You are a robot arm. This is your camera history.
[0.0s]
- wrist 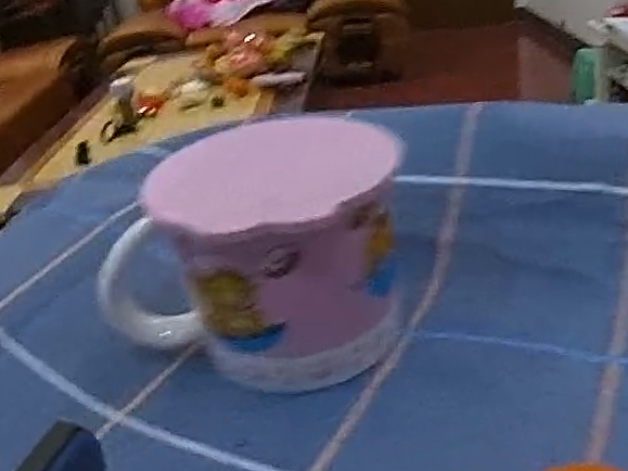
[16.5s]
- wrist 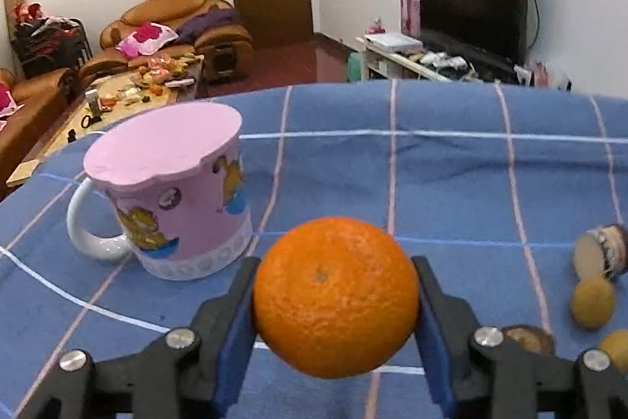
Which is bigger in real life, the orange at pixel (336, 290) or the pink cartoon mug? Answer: pink cartoon mug
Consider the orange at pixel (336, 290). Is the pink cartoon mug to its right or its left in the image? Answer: left
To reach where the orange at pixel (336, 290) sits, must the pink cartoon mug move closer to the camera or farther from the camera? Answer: closer
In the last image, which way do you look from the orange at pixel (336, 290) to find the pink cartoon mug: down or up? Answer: up
